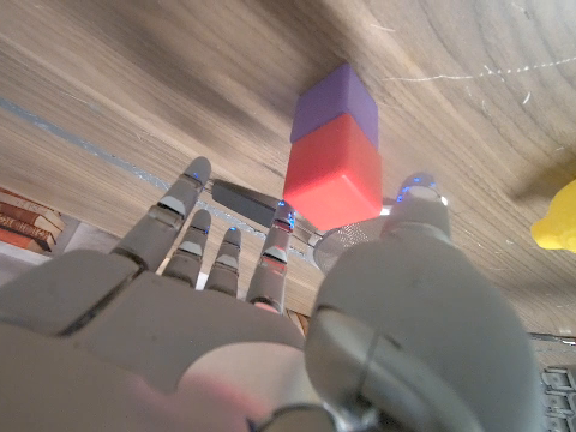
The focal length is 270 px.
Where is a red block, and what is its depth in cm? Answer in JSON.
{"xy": [331, 191], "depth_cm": 13.5}
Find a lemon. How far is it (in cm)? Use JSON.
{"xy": [575, 227], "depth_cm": 18.0}
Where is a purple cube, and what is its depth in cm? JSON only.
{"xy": [337, 96], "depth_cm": 15.1}
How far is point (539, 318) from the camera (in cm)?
40.0
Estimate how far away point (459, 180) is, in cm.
22.1
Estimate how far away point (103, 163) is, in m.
0.320
